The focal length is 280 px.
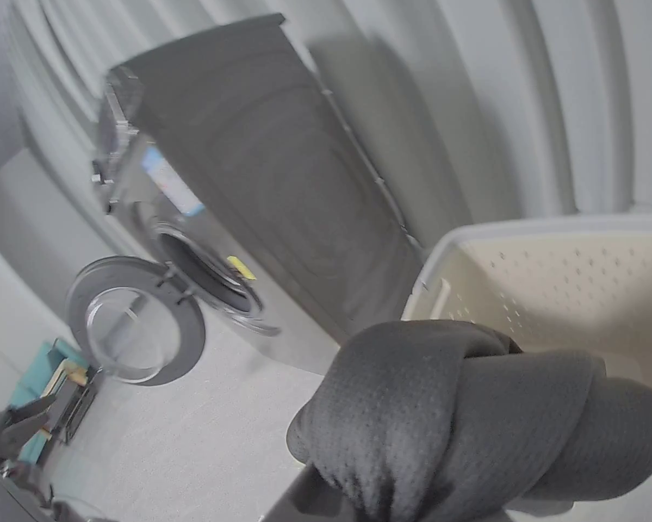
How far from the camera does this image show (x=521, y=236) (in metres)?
0.364

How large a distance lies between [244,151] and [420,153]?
0.570 m

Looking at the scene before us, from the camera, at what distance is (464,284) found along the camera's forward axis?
0.457 metres

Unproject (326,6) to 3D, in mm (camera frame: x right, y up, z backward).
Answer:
(-29, 666, -590)

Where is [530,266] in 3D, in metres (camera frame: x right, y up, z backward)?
(0.328, -0.010, -0.382)

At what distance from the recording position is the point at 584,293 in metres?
0.339

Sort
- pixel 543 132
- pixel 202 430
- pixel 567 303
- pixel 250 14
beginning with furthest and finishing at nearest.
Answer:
pixel 202 430
pixel 250 14
pixel 543 132
pixel 567 303

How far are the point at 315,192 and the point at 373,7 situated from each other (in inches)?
18.52

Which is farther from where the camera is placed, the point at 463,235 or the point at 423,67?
the point at 423,67

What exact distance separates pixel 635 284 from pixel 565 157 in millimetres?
480

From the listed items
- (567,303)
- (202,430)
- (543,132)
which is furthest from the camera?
(202,430)

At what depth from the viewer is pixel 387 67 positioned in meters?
0.659

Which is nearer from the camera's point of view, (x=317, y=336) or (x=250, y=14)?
(x=317, y=336)

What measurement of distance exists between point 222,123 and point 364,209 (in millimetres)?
362

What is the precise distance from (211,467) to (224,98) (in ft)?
3.629

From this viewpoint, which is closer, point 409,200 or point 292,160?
point 292,160

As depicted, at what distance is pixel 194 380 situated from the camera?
134.8 cm

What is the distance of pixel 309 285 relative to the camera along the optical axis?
52.2cm

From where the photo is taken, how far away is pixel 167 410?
4.298 ft

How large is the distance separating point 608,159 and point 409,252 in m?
0.602

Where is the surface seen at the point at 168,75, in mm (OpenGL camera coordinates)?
(-248, 272, -359)

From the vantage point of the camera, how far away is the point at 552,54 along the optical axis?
42.5 centimetres

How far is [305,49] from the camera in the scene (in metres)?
0.649
